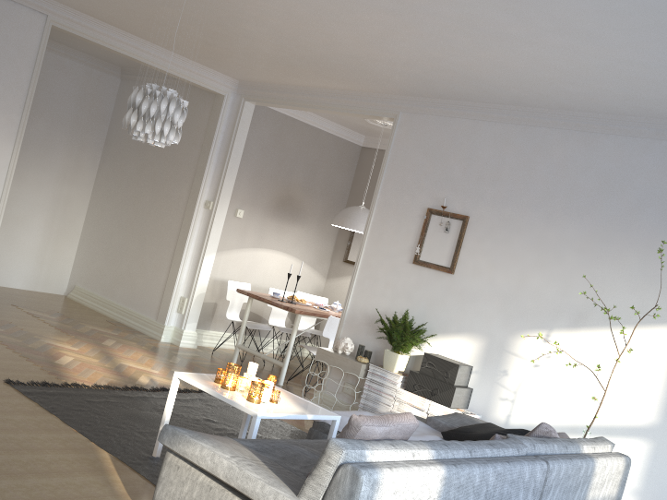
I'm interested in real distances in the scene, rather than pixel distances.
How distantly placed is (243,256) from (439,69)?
12.9ft

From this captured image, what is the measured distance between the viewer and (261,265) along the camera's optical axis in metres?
9.21

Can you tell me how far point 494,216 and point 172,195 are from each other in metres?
3.79

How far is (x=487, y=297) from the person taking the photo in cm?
621

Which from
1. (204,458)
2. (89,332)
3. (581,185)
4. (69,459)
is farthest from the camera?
(89,332)

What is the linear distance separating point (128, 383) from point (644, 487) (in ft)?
12.1

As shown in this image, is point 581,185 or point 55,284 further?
point 55,284

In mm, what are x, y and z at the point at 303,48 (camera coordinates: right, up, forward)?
(-222, 1504, 6119)

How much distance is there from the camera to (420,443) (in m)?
3.41

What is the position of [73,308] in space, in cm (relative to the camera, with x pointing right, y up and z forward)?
(-287, -65, 889)

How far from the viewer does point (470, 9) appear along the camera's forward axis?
4277 mm

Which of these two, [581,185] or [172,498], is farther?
[581,185]

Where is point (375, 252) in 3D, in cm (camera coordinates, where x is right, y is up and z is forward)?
(36, -2, 695)

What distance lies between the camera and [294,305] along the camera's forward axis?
799 centimetres

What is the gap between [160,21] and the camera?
6.46 metres

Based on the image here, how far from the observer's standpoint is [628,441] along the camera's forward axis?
17.7 ft

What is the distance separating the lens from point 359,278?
23.0ft

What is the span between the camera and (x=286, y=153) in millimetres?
9149

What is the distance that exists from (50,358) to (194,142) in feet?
10.2

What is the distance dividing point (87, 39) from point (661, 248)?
4972mm

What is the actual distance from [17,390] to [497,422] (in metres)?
3.35

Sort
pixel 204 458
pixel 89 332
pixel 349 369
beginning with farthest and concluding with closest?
pixel 89 332
pixel 349 369
pixel 204 458

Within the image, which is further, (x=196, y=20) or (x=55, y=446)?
(x=196, y=20)
